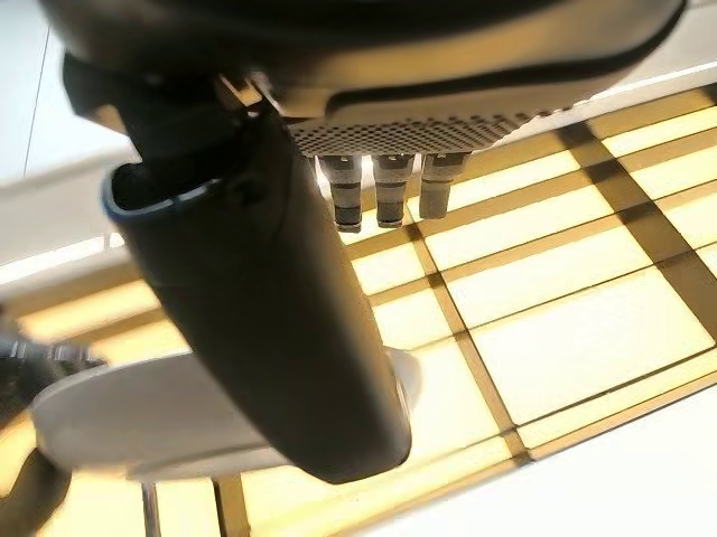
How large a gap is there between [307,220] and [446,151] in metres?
0.057

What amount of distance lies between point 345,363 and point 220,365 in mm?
31

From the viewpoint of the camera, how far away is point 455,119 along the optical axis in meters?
0.077

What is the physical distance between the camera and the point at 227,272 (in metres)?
0.064

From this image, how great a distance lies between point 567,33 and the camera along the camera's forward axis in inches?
2.05

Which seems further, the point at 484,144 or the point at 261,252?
the point at 484,144

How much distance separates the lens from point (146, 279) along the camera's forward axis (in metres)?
0.069

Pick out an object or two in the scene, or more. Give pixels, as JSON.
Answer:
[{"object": "plate", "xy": [136, 424]}]

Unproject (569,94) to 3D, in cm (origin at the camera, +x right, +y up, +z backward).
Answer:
(3.8, 3.4, -6.1)

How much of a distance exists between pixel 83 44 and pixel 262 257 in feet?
0.131

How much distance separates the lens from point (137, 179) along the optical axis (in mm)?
62

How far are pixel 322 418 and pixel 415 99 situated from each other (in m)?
0.086

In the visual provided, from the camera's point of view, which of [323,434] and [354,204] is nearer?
[323,434]

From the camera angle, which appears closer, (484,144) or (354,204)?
(484,144)

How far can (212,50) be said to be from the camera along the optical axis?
47 mm

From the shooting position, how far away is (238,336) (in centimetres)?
7.4

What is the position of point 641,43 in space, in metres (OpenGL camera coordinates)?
(0.045, 0.038, -0.053)

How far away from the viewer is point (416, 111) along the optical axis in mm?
72
